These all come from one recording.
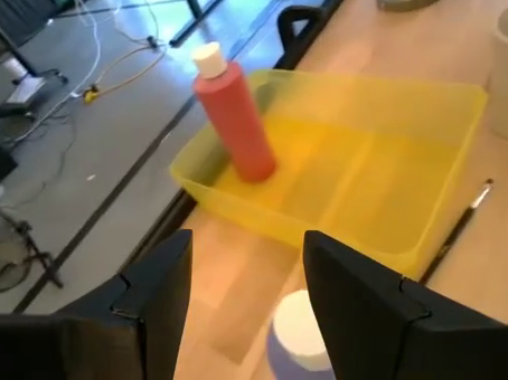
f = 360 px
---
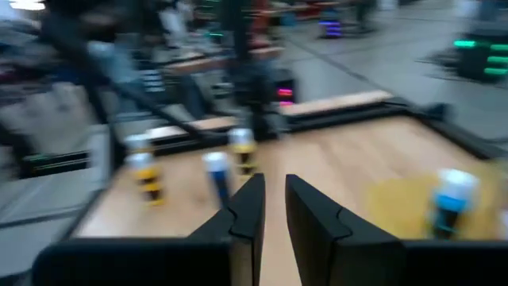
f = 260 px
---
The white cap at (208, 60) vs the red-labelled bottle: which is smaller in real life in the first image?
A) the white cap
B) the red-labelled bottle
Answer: A
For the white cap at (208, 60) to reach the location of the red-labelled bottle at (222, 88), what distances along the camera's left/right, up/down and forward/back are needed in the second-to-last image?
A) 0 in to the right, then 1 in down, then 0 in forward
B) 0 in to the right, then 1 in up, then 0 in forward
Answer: A
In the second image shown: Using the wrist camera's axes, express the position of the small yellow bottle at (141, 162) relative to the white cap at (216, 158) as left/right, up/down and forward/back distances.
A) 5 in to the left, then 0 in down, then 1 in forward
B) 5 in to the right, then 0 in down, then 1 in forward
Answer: A
